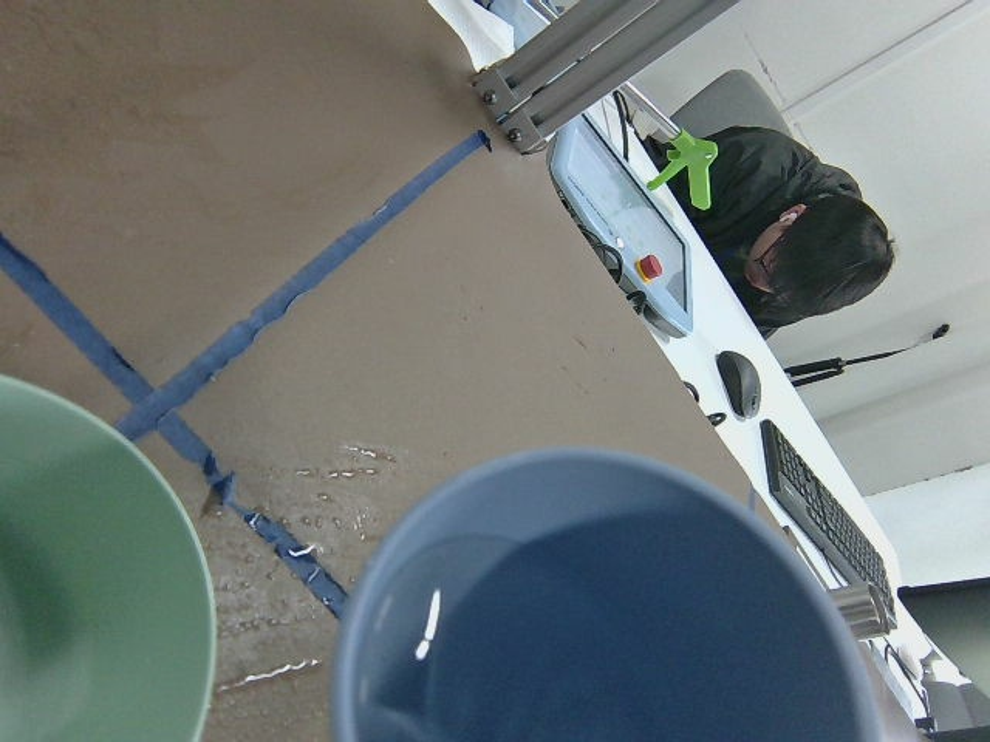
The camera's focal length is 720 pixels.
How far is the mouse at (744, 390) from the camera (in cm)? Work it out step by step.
Real size ≈ 9.6 cm
Opposite edges: (731, 352), (753, 414)
Apparent size = sqrt((753 - 731)^2 + (414 - 352)^2) = 66 px
Distance = focal length * real size / apparent size = 720 * 9.6 / 66 = 104.7 cm
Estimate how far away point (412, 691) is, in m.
0.191
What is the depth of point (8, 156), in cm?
23.7
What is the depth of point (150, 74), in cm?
29.8
